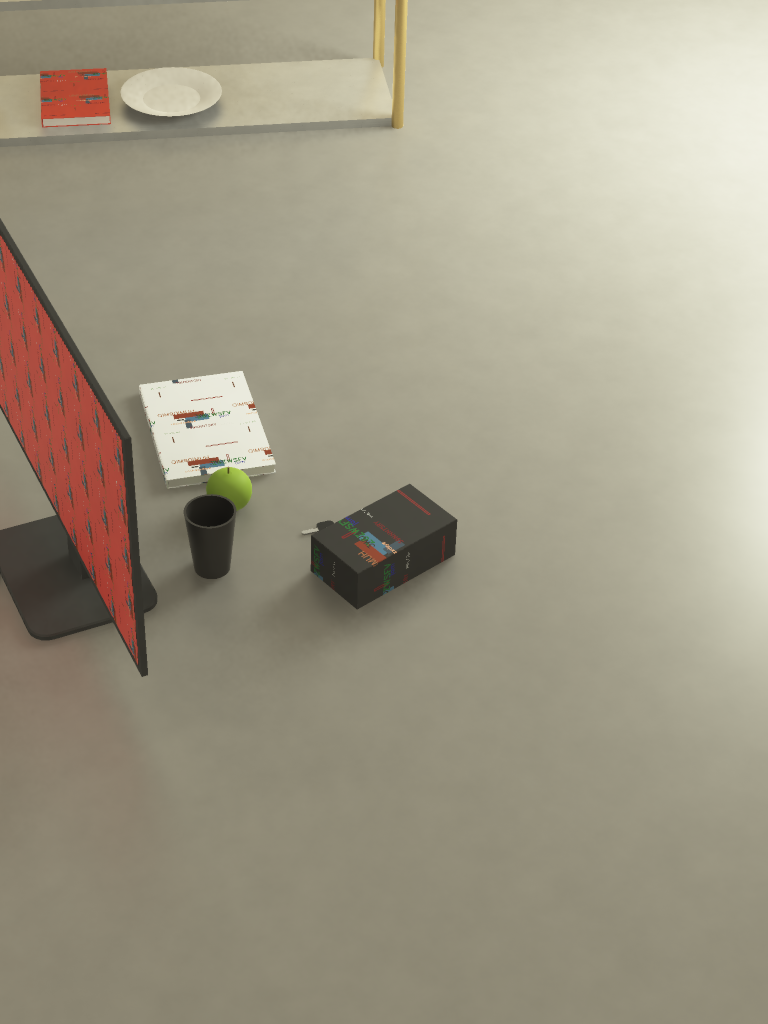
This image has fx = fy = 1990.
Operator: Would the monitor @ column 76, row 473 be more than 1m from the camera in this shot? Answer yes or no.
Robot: Yes
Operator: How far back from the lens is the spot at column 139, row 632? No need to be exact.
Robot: 2.3m
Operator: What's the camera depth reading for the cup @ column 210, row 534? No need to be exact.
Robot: 2.5m
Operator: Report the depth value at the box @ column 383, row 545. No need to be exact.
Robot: 2.5m
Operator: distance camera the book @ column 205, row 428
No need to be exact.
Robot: 2.8m
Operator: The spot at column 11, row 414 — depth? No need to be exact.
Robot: 2.6m
